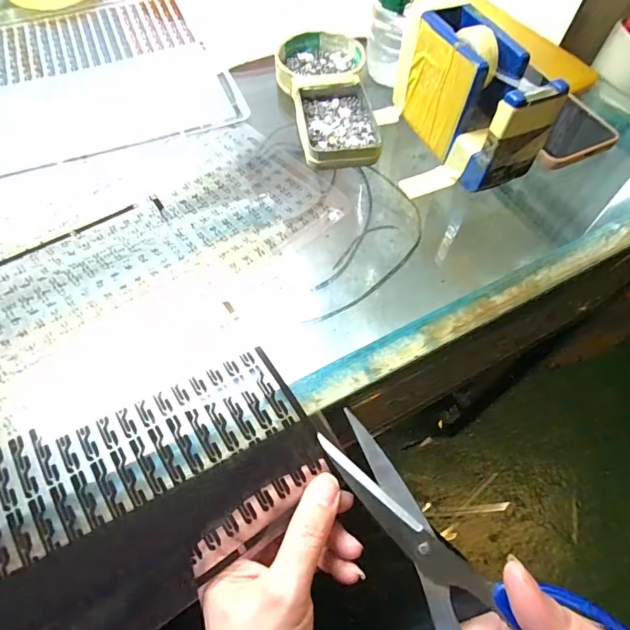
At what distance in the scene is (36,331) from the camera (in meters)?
0.253

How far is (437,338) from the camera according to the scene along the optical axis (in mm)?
268

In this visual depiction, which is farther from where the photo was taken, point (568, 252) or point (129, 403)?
point (568, 252)

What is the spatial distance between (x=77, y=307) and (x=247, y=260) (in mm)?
110

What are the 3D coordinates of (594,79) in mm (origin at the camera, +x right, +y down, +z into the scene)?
(264, -222, 401)

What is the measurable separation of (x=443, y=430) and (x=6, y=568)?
874 millimetres

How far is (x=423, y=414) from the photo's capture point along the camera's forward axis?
952 millimetres

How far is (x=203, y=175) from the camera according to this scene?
327 mm

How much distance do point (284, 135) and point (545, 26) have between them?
293mm

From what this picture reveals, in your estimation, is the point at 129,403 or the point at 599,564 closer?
the point at 129,403

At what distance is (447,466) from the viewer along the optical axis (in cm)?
90.5

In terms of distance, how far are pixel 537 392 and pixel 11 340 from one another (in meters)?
1.005

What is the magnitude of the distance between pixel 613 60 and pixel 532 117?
0.226 meters

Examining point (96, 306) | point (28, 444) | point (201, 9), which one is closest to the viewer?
point (28, 444)

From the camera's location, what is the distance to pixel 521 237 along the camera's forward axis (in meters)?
0.504

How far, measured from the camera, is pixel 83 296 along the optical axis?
269 millimetres

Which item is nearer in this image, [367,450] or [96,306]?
[367,450]

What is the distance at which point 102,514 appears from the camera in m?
0.204

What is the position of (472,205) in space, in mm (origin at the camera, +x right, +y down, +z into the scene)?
(201, -139, 541)

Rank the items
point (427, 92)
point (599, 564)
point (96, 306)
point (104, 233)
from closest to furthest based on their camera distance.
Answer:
point (96, 306) < point (104, 233) < point (427, 92) < point (599, 564)

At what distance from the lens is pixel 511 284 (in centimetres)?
29.0

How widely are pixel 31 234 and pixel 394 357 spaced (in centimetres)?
26.1

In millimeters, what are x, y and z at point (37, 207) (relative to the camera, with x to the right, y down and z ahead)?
(-201, -78, 308)
